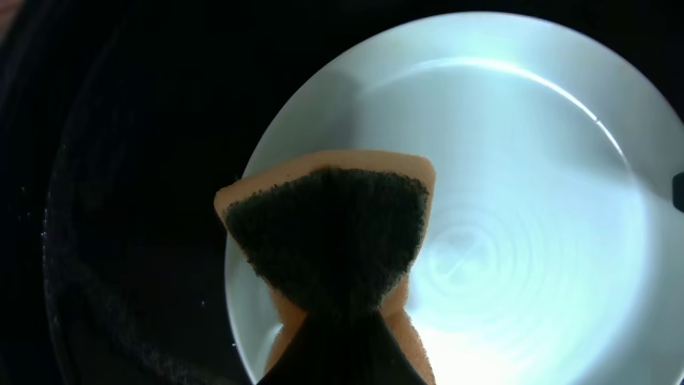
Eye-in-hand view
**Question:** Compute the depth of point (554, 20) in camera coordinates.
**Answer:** 14.2 centimetres.

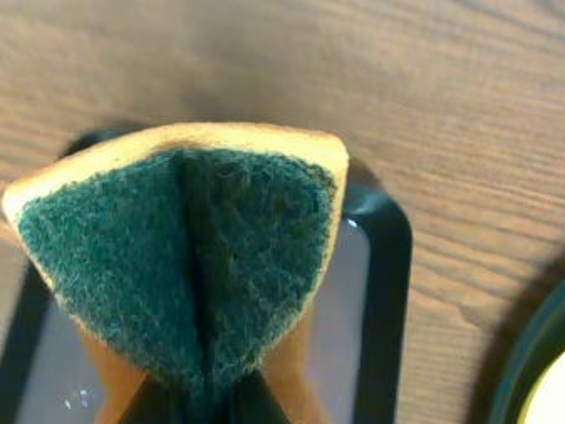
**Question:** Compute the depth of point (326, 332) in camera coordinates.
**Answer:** 31.1 centimetres.

